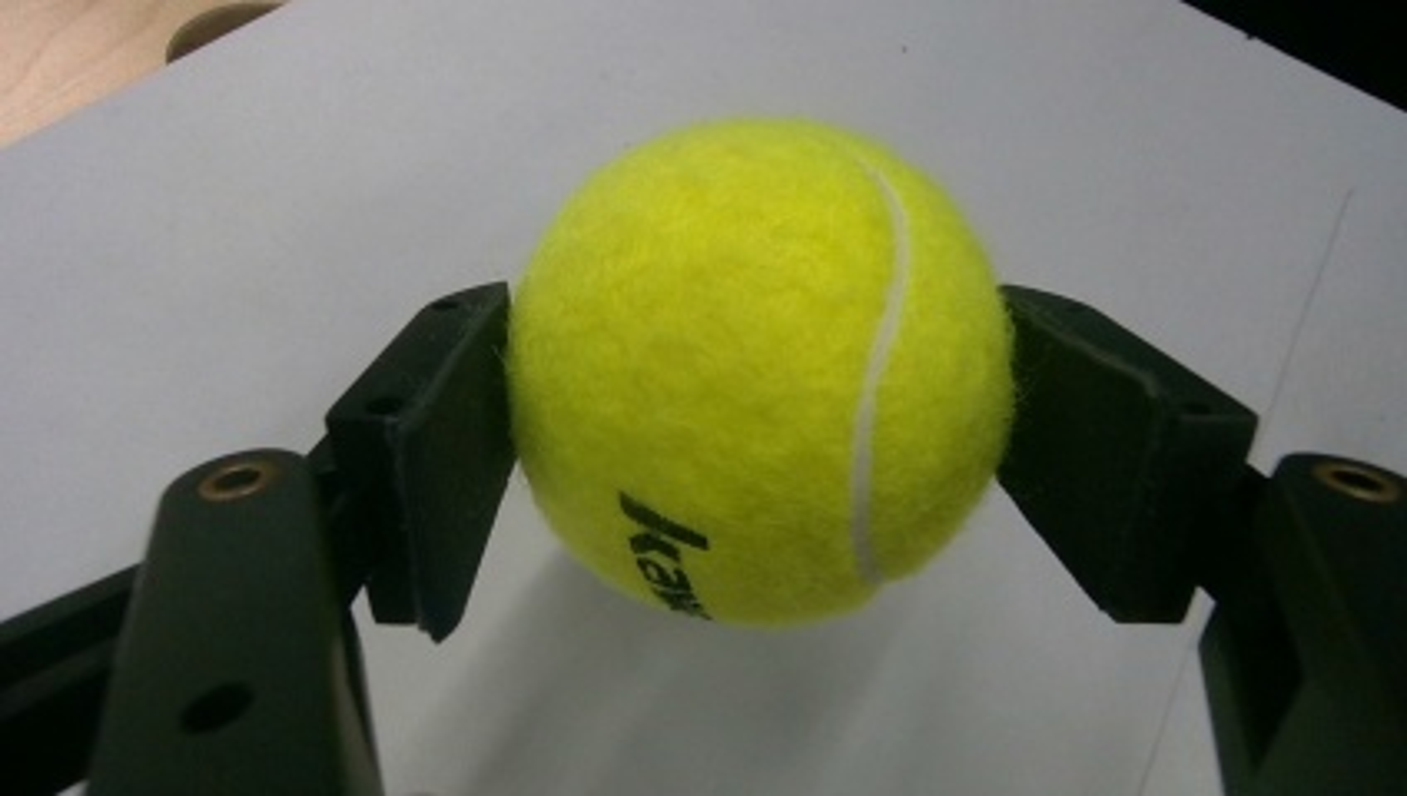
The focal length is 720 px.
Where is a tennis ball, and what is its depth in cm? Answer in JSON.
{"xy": [758, 330], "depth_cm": 7.8}
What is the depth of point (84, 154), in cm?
18.2
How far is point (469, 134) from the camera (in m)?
0.20
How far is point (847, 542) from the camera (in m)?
0.09
